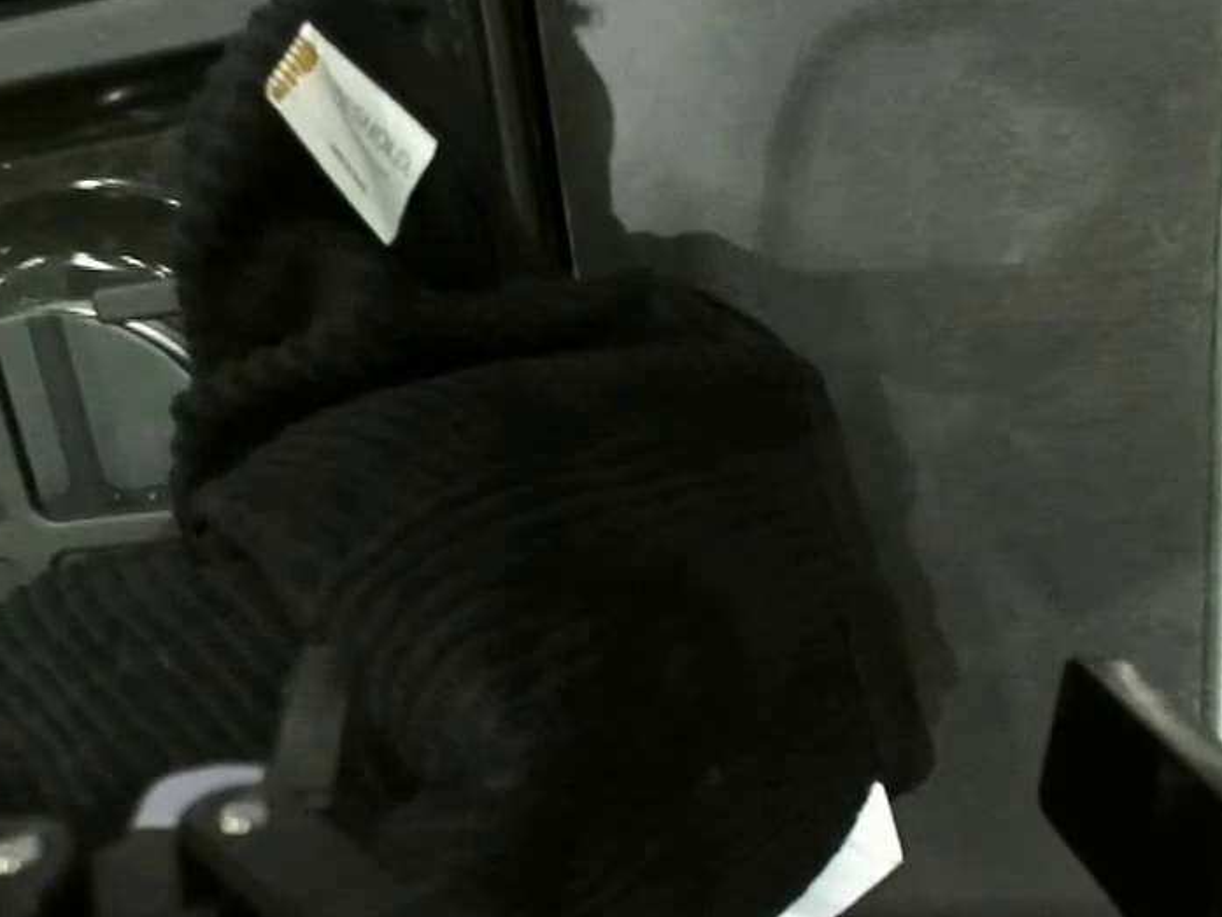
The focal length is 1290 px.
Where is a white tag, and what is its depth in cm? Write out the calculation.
Position in the image: (372, 148)
Endpoints: (280, 61), (411, 191)
Size in pixels = √((411 − 280)² + (191 − 61)²) = 185 px
Real size ≈ 3.8 cm
Distance from the camera = focal length × real size / size in pixels = 1290 × 3.8 / 185 = 26.5 cm
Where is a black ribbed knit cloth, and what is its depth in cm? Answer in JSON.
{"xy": [512, 490], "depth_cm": 25.0}
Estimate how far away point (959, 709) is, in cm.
42.8
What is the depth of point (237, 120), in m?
0.27
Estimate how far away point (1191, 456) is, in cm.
38.5
